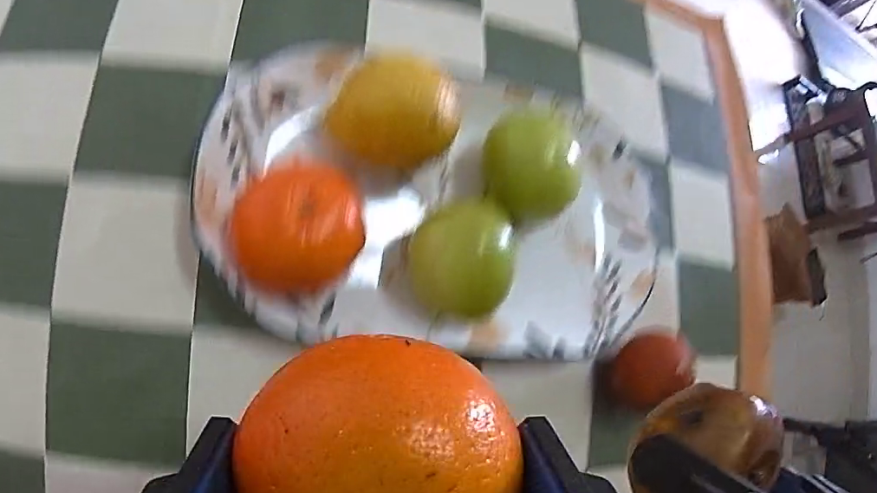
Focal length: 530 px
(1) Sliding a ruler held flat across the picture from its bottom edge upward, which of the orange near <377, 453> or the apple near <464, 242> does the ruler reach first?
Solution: the orange
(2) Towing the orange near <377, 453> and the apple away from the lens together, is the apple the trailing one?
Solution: no
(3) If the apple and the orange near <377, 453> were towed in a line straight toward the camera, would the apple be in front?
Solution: no
